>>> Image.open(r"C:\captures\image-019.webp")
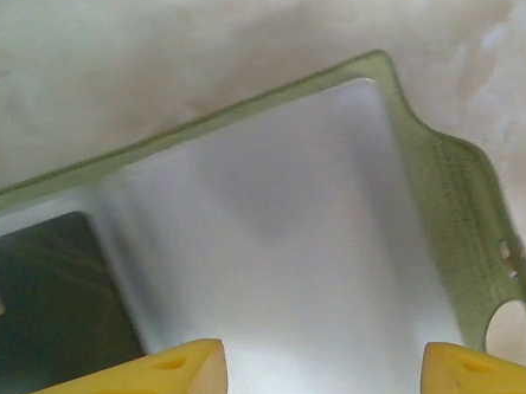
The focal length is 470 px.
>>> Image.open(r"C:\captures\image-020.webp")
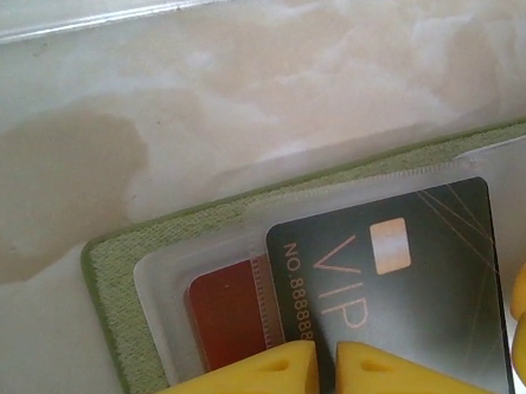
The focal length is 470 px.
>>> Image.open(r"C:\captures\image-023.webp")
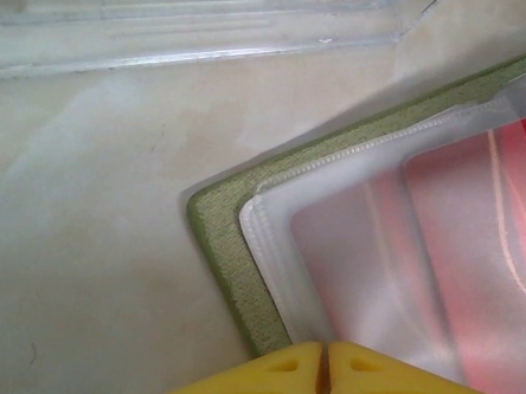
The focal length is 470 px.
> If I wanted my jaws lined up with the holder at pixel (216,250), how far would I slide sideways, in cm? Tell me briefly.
Best guess: 2.0 cm to the left.
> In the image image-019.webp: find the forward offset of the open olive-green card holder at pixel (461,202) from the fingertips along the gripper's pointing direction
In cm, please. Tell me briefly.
About 9.1 cm along the axis.
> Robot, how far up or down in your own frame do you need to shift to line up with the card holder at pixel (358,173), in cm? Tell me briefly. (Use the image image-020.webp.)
About 2.8 cm up.
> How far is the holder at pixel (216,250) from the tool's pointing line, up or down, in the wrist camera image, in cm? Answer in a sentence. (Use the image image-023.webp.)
The holder at pixel (216,250) is 2.4 cm up.
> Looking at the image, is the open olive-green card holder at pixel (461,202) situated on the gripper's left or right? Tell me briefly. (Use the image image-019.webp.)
Easy: right.
